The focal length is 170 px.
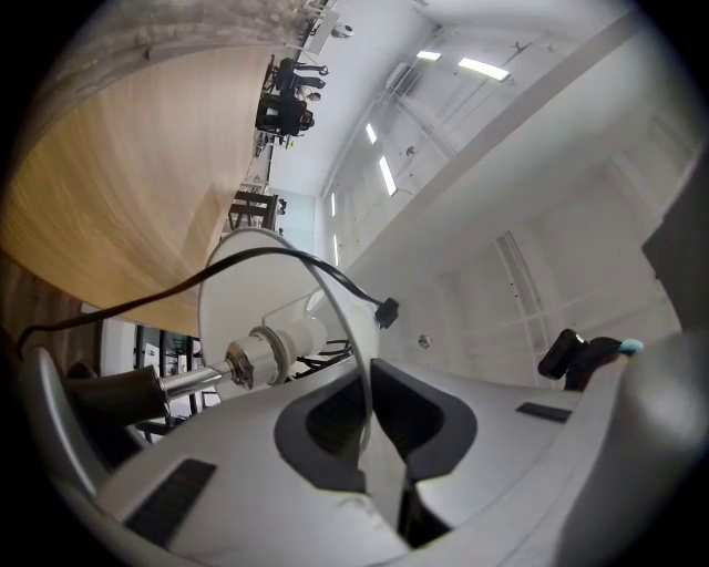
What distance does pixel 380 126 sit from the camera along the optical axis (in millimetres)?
4066

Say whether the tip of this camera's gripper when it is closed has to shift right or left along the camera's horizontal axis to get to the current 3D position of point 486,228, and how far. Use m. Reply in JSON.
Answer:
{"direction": "right", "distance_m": 1.483}

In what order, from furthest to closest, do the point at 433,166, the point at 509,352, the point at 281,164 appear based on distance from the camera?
the point at 281,164, the point at 433,166, the point at 509,352

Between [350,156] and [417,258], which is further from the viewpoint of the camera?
[350,156]

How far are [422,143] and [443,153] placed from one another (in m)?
0.938

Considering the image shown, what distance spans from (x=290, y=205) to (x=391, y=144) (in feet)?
13.810

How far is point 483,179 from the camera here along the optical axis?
1.054 meters

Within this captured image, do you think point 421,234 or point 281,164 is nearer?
point 421,234

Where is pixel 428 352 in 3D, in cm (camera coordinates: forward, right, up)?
(287.3, 130.5, -133.4)

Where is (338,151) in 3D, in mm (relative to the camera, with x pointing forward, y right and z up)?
(5227, -745, 4832)

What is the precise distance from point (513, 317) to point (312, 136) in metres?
7.168

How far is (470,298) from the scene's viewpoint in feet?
7.484

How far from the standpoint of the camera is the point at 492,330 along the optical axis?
75.64 inches

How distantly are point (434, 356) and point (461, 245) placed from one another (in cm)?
199.4

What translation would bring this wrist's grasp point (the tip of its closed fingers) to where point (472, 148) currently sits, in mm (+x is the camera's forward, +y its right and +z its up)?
(822, 866, 1078)

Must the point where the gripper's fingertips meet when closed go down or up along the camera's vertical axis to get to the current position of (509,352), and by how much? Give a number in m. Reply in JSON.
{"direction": "down", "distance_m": 0.878}

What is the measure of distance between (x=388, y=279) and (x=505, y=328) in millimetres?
1889

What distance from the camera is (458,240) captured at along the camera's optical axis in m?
1.837

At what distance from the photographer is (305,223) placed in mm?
6101

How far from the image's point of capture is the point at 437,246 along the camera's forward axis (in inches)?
76.52

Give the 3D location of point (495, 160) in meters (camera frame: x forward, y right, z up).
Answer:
(0.872, 1.027, 0.916)

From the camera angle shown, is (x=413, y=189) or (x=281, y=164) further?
(x=281, y=164)

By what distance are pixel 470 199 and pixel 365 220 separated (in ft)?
13.611

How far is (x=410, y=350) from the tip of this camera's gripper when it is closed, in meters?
3.609

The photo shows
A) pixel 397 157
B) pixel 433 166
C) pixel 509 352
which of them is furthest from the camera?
pixel 397 157

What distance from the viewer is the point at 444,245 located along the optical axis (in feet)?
6.327

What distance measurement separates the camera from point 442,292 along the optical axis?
107.50 inches
